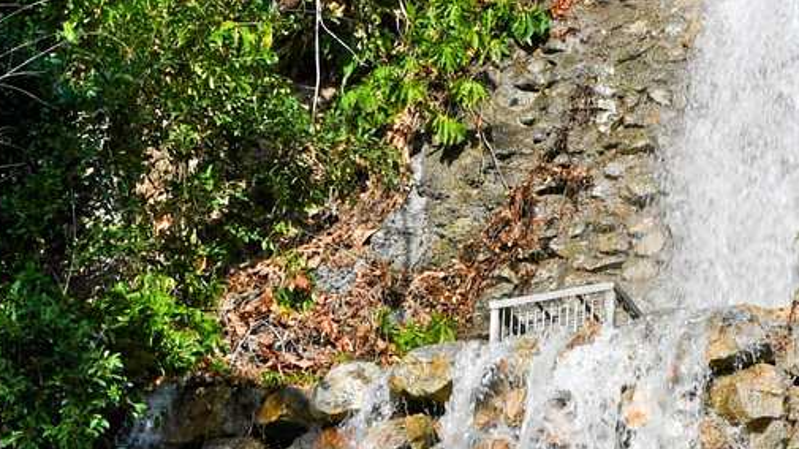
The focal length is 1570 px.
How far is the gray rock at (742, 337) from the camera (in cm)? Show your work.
Edges: (707, 341), (771, 341)
Physical size ≈ 28.6 cm
Apparent size = 771 − 707 = 64 px
Distance = focal length × physical size / apparent size = 1570 × 28.6 / 64 = 701.6 cm
